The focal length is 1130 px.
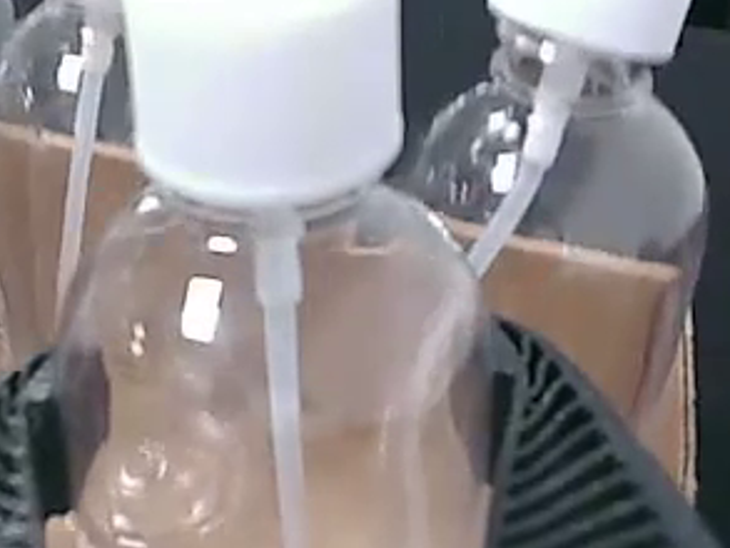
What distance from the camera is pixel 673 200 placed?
0.151 metres

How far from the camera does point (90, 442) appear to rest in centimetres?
11.4

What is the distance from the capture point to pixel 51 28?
0.493 feet

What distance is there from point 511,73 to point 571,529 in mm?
66

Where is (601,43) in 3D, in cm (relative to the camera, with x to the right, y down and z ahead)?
(2.9, -2.8, 13.5)

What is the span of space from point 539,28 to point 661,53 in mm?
16

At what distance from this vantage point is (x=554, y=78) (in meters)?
0.142

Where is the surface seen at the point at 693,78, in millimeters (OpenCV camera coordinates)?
(104, -62, 357)

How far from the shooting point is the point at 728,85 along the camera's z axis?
35.4 cm

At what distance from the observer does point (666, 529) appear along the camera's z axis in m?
0.096

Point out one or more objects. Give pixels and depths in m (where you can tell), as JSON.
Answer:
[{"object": "cardboard box", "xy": [606, 307], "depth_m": 0.161}, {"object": "clear spray bottle", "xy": [257, 23]}]

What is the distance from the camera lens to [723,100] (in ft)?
1.138

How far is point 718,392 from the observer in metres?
0.252

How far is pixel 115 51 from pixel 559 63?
0.191 feet
